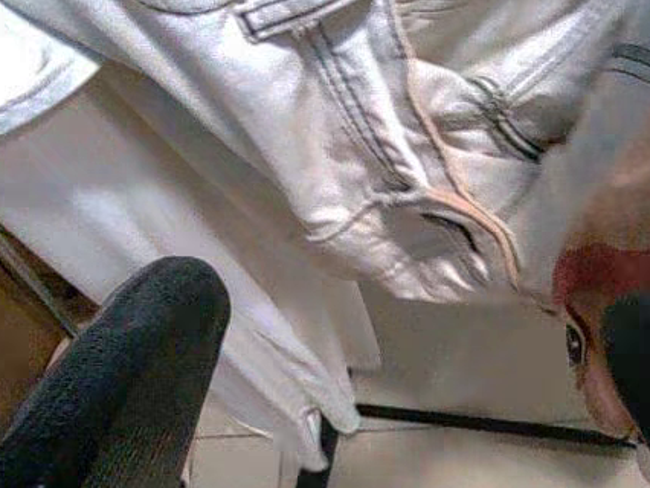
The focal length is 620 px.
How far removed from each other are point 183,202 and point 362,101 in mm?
168

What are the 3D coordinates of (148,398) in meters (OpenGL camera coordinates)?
(-0.020, -0.018, -0.073)

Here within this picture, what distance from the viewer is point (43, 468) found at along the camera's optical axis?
0.191 feet

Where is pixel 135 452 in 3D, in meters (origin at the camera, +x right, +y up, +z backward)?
(-0.021, -0.023, -0.069)

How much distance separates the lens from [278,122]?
23.0cm

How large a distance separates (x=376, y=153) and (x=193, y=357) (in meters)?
0.18

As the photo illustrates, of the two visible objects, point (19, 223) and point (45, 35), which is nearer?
point (45, 35)

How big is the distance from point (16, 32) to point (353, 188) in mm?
140

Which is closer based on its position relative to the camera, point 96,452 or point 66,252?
point 96,452

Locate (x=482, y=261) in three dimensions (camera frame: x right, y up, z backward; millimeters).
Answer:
(76, -8, -292)

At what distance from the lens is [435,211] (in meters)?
0.27

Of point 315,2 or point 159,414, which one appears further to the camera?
point 315,2

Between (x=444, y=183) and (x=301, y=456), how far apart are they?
48.8 cm

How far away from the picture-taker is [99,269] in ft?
1.20

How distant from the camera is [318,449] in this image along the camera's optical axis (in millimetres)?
675

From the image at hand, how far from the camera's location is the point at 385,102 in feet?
0.77

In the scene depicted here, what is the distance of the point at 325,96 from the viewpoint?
0.23 metres

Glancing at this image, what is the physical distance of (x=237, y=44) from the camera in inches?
8.27

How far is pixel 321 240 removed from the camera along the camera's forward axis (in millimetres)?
282

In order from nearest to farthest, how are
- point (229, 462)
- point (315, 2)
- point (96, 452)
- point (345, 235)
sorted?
point (96, 452) → point (315, 2) → point (345, 235) → point (229, 462)

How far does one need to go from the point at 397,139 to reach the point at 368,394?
1.905 ft

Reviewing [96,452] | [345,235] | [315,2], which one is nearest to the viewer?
[96,452]
